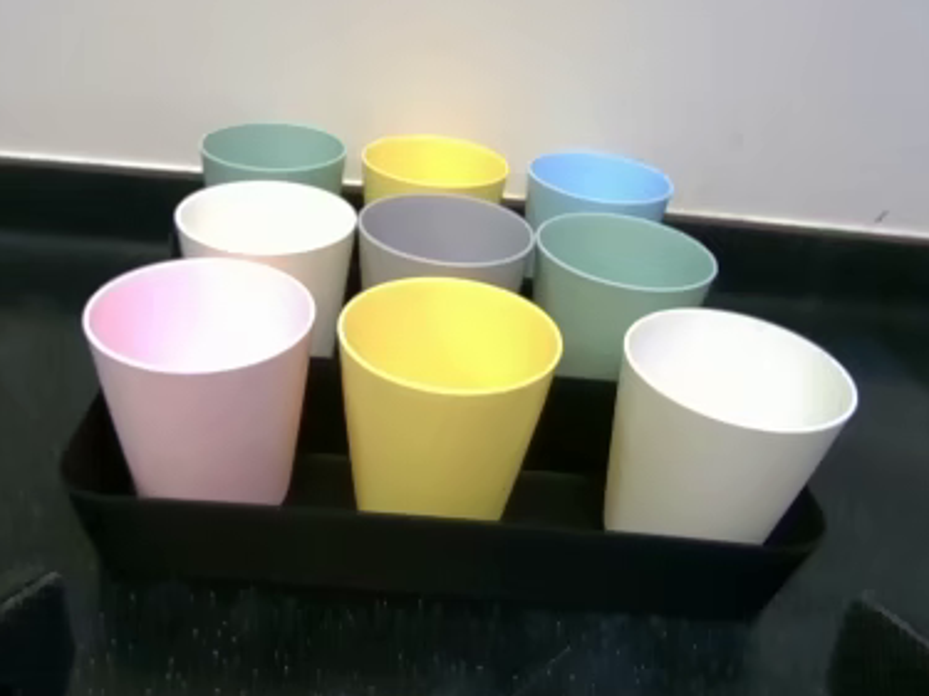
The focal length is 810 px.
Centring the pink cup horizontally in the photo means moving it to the right.
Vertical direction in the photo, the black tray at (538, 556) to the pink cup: up.
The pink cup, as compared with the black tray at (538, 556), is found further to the left in the image.
